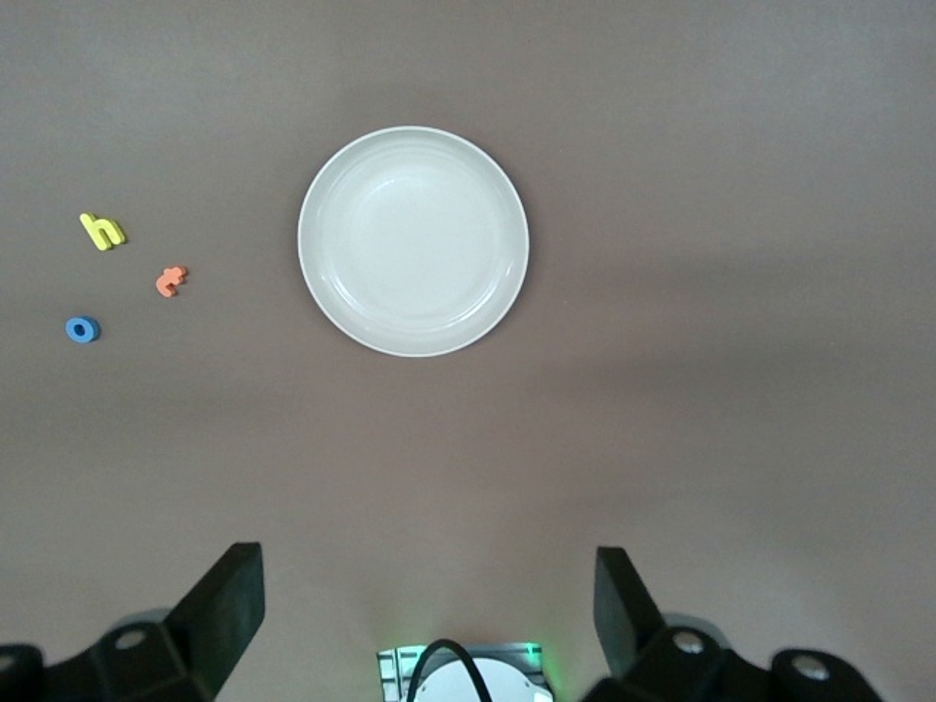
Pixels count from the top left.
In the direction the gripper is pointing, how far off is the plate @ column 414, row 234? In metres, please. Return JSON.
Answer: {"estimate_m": 0.356}
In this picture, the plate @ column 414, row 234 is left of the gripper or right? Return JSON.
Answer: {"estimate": "left"}
